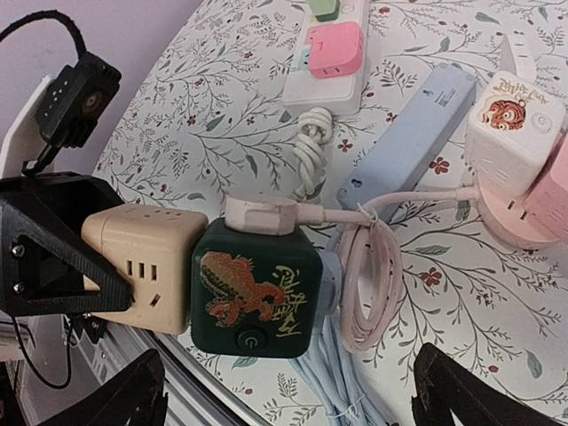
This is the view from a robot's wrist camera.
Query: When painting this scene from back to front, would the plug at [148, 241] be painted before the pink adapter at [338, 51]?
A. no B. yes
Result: A. no
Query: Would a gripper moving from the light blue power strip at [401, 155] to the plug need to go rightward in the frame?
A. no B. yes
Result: A. no
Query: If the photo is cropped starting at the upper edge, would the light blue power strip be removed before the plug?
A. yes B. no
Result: A. yes
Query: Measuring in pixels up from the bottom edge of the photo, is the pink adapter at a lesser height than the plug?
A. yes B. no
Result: B. no
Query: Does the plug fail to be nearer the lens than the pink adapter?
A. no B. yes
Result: A. no
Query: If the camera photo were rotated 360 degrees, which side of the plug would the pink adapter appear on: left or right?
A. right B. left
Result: A. right
